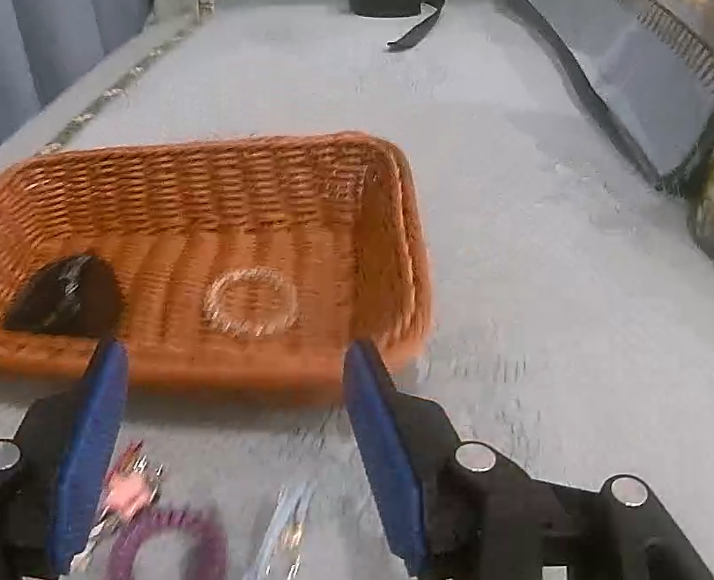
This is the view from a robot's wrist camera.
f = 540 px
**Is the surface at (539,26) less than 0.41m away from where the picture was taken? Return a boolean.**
False

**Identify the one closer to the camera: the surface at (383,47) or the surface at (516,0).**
surface at (383,47)

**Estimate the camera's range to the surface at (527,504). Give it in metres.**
0.073

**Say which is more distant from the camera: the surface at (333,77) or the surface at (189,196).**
surface at (333,77)

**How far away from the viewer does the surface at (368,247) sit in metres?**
0.318

